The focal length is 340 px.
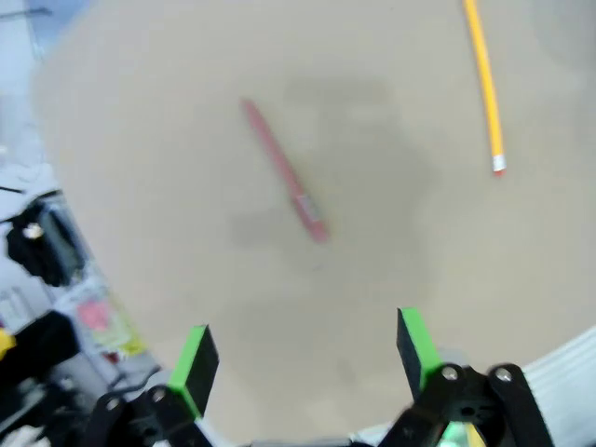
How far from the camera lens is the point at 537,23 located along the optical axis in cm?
20.7

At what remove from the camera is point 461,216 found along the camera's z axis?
10.82 inches

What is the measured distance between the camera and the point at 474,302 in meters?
0.30

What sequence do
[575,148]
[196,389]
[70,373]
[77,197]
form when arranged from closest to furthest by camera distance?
[196,389]
[575,148]
[77,197]
[70,373]

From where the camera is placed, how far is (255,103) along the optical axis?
0.28 metres

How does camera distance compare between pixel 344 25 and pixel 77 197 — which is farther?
pixel 77 197

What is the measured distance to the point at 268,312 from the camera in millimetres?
333

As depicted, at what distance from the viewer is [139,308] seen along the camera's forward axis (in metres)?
0.36

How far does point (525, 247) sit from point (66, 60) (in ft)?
1.75

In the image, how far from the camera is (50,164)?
33.1 cm

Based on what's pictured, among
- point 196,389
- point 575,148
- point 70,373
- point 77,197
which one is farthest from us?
point 70,373

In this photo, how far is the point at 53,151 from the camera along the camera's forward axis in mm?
325

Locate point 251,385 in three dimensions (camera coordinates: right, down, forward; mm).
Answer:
(-55, 180, 368)

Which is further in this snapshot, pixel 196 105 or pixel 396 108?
pixel 196 105

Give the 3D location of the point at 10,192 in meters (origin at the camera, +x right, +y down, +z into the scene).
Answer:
(-1.778, -0.245, 1.529)

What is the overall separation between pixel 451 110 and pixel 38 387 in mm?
1313

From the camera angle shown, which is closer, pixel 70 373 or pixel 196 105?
pixel 196 105

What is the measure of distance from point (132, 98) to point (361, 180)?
0.780ft

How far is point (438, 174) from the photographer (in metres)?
0.27

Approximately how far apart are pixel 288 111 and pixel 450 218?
0.17m

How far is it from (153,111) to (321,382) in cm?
33.5

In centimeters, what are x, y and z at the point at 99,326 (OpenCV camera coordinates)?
(-91.0, 43.1, 131.4)

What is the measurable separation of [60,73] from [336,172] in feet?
1.12
